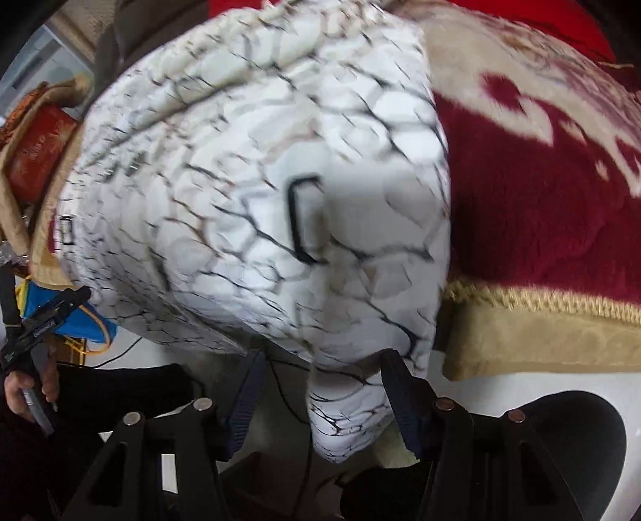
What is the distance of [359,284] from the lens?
9.1 cm

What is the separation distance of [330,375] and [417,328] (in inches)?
1.76

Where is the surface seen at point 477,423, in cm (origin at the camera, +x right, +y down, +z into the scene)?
(5.2, 5.2, 5.9)

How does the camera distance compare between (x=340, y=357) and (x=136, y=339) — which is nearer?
(x=340, y=357)

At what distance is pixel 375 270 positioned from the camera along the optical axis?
3.50 inches

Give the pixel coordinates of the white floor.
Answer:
[502,384]

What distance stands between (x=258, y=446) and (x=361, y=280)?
600 mm

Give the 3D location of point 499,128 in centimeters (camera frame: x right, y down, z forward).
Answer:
(8.7, -6.8, 8.9)

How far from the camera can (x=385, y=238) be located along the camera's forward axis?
0.085 metres

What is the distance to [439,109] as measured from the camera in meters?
0.097

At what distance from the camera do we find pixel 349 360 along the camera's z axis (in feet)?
0.342

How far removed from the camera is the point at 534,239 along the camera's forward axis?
8.5 centimetres

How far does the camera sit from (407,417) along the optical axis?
6.9 cm

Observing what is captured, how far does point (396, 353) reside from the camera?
10.7 cm

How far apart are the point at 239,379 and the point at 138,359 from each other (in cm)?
81.9

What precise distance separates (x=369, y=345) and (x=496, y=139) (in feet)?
0.374

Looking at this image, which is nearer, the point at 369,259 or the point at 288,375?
the point at 369,259

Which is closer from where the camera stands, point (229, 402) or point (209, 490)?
point (209, 490)
